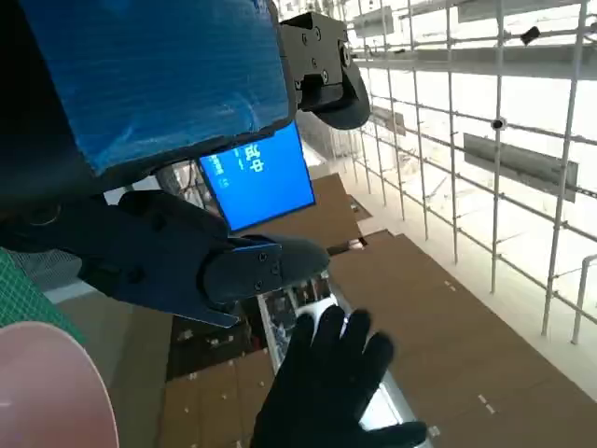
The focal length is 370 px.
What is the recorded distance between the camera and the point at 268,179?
1.35 m

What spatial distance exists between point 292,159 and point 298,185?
0.11 meters

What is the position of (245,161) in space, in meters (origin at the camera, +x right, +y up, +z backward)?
(-0.183, 0.233, -1.304)

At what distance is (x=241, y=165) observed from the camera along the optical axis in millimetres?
1308

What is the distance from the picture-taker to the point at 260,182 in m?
1.35

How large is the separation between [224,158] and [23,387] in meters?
1.04

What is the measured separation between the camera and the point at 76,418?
0.34 metres

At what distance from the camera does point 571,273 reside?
116.21 inches

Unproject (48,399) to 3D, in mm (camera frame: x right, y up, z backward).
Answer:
(-228, -158, -331)

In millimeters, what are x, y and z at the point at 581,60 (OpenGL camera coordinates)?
(1906, 1114, -2431)

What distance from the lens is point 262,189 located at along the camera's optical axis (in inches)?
53.98

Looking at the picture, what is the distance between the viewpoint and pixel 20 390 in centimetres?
31.6

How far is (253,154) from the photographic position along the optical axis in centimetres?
129.7

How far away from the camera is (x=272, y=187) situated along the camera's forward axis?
1.37 m
